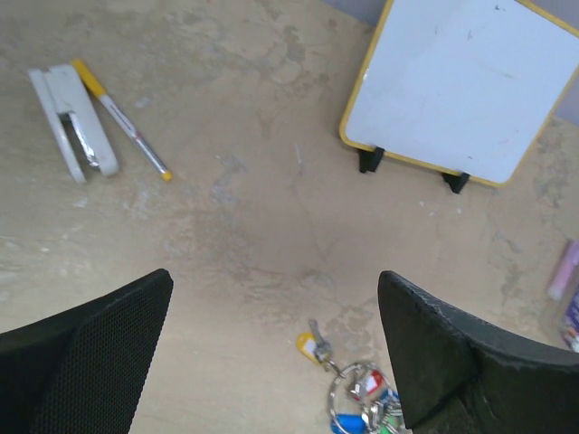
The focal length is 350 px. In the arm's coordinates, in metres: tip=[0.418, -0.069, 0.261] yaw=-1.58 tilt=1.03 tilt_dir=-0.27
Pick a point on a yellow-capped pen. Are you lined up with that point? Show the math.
Yellow-capped pen: pixel (89, 80)
Going straight down, the gripper lands at: (190, 274)
Error right in the image ≈ -0.106 m
Error up in the image ≈ 0.184 m
Image right, in the arm's axes = (cos(yaw), sin(yaw)) = (cos(-1.58), sin(-1.58)) = (-0.009, -1.000)
Image up, in the arm's axes = (-sin(yaw), cos(yaw)) = (1.000, -0.009)
Move = error right × image right + error up × image up = -0.106 × (-0.009, -1.000) + 0.184 × (1.000, -0.009) = (0.185, 0.104) m
Goal = tip + move = (0.418, -0.069) + (0.185, 0.104) = (0.603, 0.035) m
Length of the move = √(0.185² + 0.104²) = 0.212 m
Lined up (within 0.02 m)? 0.212 ≥ 0.02, so no
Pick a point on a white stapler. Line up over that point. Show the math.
White stapler: pixel (61, 90)
Going straight down, the gripper lands at: (190, 274)
Error right in the image ≈ -0.124 m
Error up in the image ≈ 0.162 m
Image right, in the arm's axes = (cos(yaw), sin(yaw)) = (cos(-1.58), sin(-1.58)) = (-0.009, -1.000)
Image up, in the arm's axes = (-sin(yaw), cos(yaw)) = (1.000, -0.009)
Move = error right × image right + error up × image up = -0.124 × (-0.009, -1.000) + 0.162 × (1.000, -0.009) = (0.163, 0.123) m
Goal = tip + move = (0.418, -0.069) + (0.163, 0.123) = (0.581, 0.054) m
Length of the move = √(0.163² + 0.123²) = 0.204 m
Lined up before moving (within 0.02 m)? 0.204 ≥ 0.02, so no
